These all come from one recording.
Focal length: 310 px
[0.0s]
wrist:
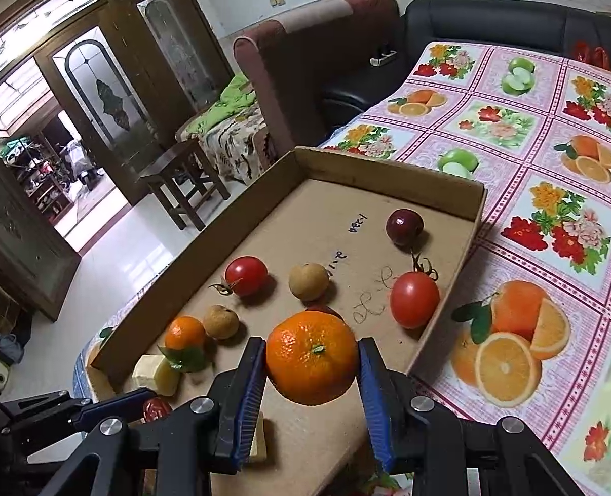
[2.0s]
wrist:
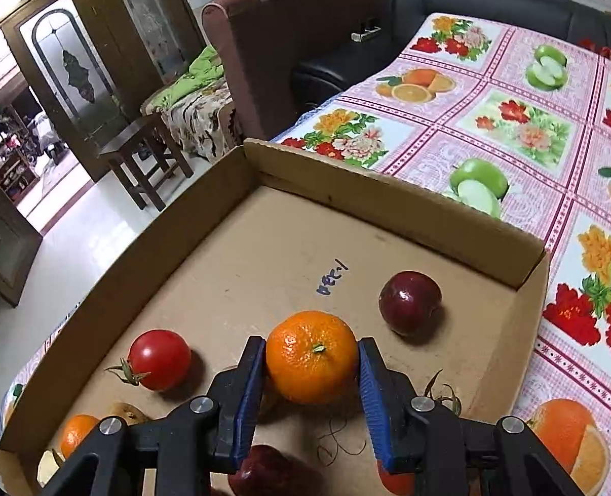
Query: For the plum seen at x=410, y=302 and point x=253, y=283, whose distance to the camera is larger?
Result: point x=253, y=283
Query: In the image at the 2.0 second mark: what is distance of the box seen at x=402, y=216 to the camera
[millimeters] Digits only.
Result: 158
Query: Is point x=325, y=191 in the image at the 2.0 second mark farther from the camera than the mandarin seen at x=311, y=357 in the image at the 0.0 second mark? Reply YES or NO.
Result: YES.
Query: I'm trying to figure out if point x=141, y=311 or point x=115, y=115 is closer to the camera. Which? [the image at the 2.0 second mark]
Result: point x=141, y=311
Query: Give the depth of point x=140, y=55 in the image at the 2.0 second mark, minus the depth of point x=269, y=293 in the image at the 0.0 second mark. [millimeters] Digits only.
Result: 1910
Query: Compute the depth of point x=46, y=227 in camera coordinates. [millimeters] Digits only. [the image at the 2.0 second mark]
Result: 2214
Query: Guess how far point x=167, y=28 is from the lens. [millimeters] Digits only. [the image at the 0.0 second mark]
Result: 2249
